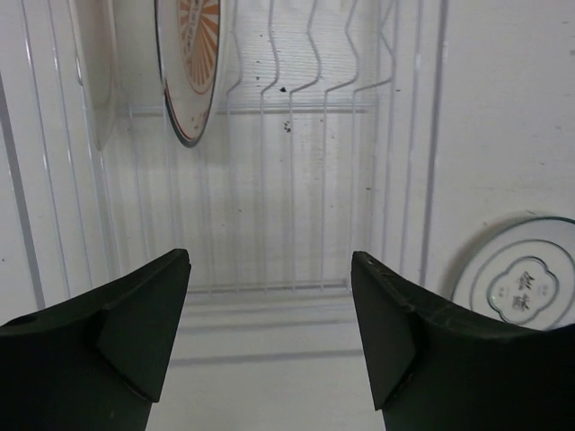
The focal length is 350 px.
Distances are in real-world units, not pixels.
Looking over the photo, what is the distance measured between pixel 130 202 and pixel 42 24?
178mm

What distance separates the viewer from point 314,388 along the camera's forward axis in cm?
43.6

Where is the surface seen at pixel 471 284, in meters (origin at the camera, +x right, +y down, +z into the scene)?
(0.222, 0.076, 0.408)

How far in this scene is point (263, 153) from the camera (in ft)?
1.19

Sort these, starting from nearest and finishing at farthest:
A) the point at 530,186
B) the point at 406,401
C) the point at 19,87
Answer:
the point at 406,401 → the point at 19,87 → the point at 530,186

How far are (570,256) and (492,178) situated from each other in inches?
5.25

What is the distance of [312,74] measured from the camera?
0.35 meters

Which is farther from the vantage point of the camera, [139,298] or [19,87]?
[19,87]

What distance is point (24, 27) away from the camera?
1.045ft

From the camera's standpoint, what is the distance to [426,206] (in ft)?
1.28

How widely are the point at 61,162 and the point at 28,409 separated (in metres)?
0.35

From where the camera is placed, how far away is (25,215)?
0.36m

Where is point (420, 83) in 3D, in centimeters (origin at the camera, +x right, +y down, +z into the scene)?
(14.3, -13.9, 35.8)

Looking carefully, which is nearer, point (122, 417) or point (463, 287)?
point (122, 417)

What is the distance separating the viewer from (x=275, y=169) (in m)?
0.37

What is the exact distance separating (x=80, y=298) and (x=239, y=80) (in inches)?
11.63

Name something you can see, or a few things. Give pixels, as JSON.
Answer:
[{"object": "upright plate", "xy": [193, 63]}]

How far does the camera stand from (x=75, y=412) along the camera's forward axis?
7.4 cm
